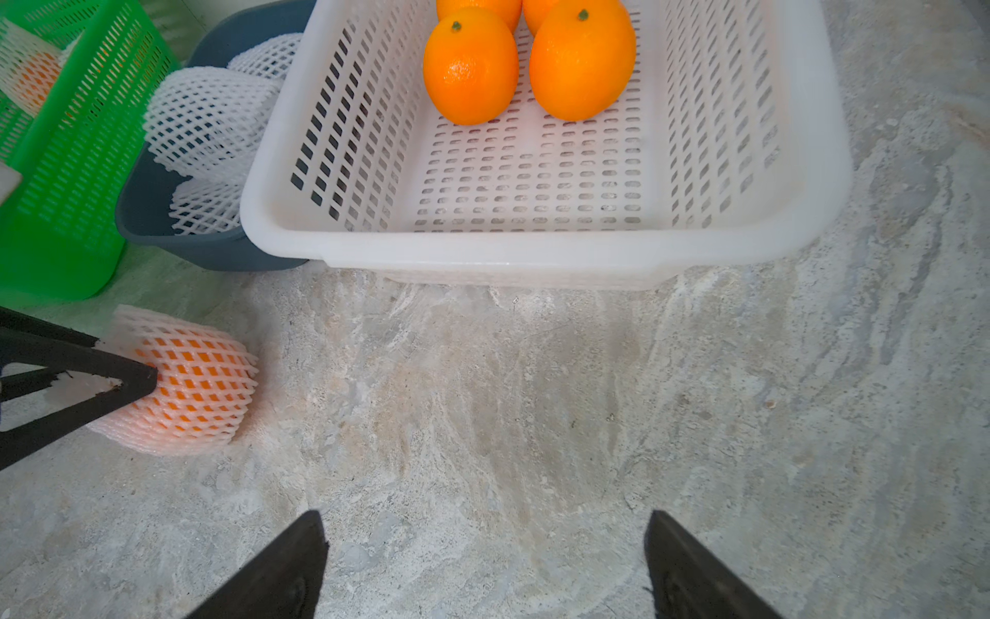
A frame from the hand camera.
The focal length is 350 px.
Where is the blue bin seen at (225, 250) left-right relative to the gripper fingers, and how far in mm? Just the number. Positive means right. -198
Describe the move, relative to the hand, that would put the fingertips at the white basket seen at (709, 170). I need it in mm. Just the number. Count right and down and forward as positive. [125, -75, 146]
Which horizontal and vertical shift centers the end effector on the orange seen at (472, 56) in mm? Just the number. Count right and down as positive. [-8, -140]
Find how much the blue bin is above or below the end effector axis, per the wrist camera. I need it in mm. Just the number. Use signs: + is down. -18
